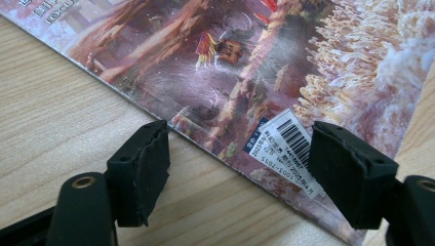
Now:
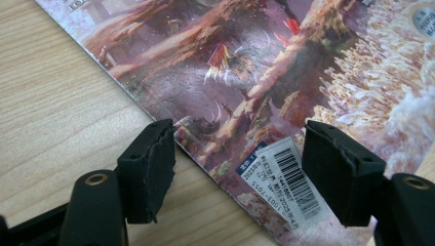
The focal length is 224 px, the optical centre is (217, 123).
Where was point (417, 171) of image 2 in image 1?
hidden
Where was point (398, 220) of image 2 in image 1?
on the gripper
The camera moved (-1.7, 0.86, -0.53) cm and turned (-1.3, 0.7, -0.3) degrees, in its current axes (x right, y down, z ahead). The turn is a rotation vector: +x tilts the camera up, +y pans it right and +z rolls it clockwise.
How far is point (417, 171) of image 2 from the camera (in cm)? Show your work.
Same point in image 1: hidden, so can't triangulate
Depth by eye ≈ 11.7 cm
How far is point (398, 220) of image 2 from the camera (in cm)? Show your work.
Same point in image 1: it moves with the camera, so can't triangulate
Depth by eye ≈ 5.4 cm
